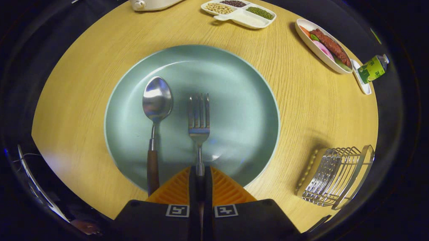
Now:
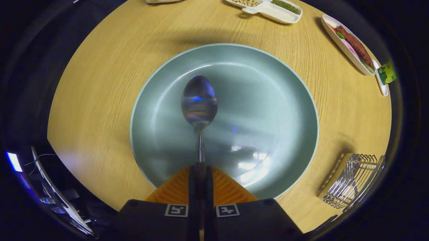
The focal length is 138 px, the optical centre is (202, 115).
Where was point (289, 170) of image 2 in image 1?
[254, 165]
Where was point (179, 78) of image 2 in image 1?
[149, 78]
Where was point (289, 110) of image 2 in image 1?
[250, 106]
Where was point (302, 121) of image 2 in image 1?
[264, 116]
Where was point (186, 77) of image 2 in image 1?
[155, 77]
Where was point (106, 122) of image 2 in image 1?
[84, 118]
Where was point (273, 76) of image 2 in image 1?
[234, 75]
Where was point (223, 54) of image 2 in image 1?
[189, 57]
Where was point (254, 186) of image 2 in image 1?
hidden
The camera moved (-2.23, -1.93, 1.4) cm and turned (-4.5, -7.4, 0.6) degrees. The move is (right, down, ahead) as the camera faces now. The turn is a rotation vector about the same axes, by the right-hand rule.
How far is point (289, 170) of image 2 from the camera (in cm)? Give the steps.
Match in image 1: (254, 165)
Lens distortion: too large to triangulate
Estimated depth ≈ 12.4 cm
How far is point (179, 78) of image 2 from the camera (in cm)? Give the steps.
Match in image 1: (149, 78)
Lens distortion: too large to triangulate
Estimated depth ≈ 15.5 cm
